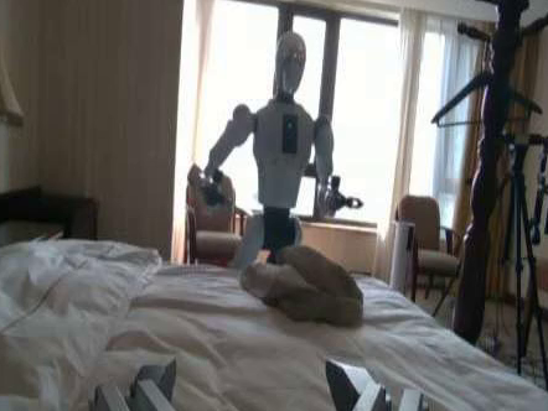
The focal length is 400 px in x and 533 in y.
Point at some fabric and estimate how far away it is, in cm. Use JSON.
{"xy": [310, 287], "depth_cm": 130.7}
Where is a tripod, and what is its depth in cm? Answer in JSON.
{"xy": [520, 222], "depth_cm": 254.6}
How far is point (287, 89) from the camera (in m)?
1.972
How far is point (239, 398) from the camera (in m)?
0.794
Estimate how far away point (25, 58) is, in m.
3.038
